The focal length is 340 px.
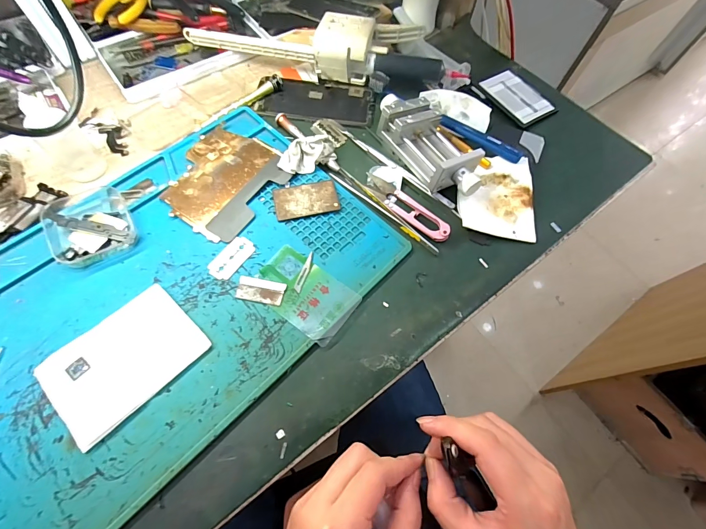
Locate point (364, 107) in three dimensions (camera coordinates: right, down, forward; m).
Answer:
(0.013, -0.182, 0.396)

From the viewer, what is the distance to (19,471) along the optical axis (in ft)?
0.73

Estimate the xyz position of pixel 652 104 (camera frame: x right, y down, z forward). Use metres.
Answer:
(1.479, -0.792, 1.685)

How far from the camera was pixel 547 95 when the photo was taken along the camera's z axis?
0.41 meters

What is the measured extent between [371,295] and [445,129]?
209 millimetres

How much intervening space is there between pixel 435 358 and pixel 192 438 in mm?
876

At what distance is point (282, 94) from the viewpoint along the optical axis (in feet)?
1.30

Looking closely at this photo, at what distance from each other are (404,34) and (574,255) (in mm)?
1088

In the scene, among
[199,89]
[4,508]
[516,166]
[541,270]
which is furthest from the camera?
[541,270]

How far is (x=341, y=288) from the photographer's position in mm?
292

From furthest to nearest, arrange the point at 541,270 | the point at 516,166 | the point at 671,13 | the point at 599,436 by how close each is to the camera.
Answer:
the point at 671,13 > the point at 541,270 > the point at 599,436 > the point at 516,166

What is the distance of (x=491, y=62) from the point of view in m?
0.44

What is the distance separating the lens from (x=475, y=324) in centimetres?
107.9

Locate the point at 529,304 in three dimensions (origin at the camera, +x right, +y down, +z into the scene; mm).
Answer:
(586, 132, 1134)

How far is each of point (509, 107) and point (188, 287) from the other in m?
0.39

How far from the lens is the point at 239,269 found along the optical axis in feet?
0.97

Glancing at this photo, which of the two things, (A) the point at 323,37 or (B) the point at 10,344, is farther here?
(A) the point at 323,37

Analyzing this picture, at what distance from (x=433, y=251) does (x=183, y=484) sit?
260 mm

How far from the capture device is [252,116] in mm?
371

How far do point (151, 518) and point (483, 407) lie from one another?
3.088 ft

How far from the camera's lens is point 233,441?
240mm

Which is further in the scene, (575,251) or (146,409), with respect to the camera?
(575,251)
